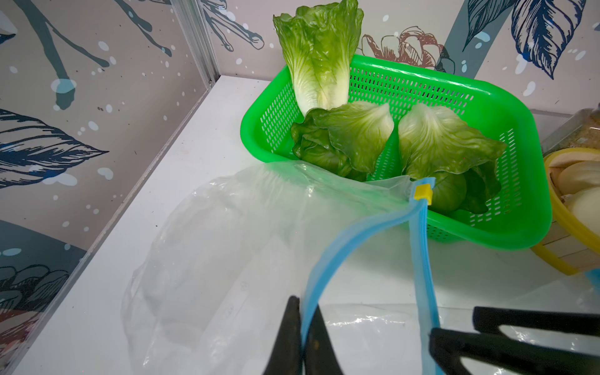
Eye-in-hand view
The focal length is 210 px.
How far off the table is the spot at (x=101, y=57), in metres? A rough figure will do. 0.14
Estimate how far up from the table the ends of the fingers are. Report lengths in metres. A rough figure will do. 0.20
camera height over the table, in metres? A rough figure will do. 0.30
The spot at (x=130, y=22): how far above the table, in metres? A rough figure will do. 0.15
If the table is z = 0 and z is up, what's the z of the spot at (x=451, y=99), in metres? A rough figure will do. 0.07
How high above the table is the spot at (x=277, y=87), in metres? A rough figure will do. 0.10
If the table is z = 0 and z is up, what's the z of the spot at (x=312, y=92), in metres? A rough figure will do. 0.09
